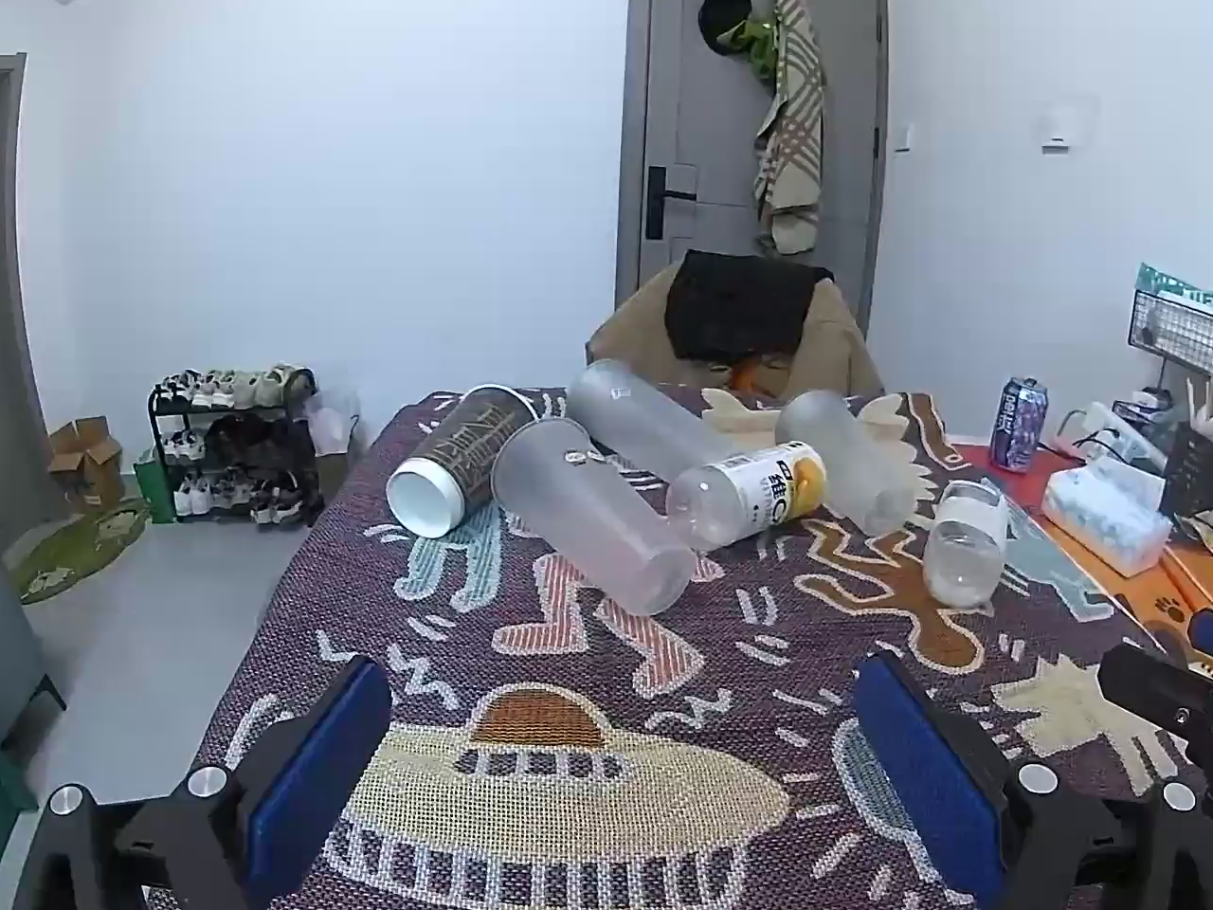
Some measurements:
In the picture, is moving to the shoe rack located at (238,448) from the centre a move away from or towards the right edge?
1. away from
2. towards
-> 1
Putting the dark paper cup and the yellow-labelled bottle located at (750,496) in a lunchbox without changing their sideways order in the image, on which side does the yellow-labelled bottle located at (750,496) end up: left or right?
1. left
2. right
-> 2
Suppose you stand behind the camera facing the same way. Which shoulder, left or right, is the shoe rack located at (238,448) farther from?
1. right
2. left
-> 1
Setting something down next to the dark paper cup but not between the yellow-labelled bottle located at (750,496) and the dark paper cup, which side of the dark paper cup should it go, left or right?
1. right
2. left
-> 2
